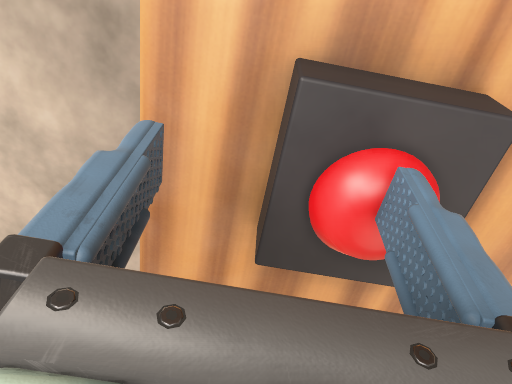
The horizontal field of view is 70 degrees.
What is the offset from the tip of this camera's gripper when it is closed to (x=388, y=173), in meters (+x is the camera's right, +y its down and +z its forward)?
(0.049, 0.000, 0.004)

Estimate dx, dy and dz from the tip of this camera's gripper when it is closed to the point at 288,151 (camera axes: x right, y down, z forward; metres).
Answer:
(0.007, -0.011, 0.015)

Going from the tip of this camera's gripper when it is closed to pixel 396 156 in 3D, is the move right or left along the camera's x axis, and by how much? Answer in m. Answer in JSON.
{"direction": "right", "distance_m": 0.054}

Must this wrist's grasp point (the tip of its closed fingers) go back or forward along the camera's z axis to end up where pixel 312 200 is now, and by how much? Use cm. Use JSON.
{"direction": "forward", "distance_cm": 2.3}

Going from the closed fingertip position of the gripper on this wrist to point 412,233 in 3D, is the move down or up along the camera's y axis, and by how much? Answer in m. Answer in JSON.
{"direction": "down", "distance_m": 0.022}

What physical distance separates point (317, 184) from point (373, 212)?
0.094ft

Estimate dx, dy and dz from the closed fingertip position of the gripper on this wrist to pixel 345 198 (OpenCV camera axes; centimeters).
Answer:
(3.1, 1.1, 0.8)

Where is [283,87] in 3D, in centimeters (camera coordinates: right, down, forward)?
(1.4, -5.4, 18.7)

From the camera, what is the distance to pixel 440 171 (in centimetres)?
17.0

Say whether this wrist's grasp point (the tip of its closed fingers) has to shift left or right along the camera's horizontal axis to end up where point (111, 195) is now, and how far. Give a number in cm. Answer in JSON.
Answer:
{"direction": "left", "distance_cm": 4.8}

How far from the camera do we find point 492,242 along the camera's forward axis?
0.24 meters

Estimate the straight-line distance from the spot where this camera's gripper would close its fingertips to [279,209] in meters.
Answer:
0.04

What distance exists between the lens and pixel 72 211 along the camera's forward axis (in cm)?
9.0

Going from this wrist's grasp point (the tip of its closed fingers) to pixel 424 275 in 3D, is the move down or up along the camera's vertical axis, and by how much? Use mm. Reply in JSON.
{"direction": "down", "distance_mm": 34}

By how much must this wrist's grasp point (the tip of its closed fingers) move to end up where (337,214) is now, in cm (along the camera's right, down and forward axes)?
(2.9, 1.8, 1.2)

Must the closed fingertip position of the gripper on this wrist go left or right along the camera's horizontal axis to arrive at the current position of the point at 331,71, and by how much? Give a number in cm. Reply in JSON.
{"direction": "right", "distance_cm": 2.6}

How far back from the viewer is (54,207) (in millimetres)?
91

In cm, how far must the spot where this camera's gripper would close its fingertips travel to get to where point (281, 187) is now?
2.7

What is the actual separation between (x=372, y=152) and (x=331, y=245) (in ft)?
0.17
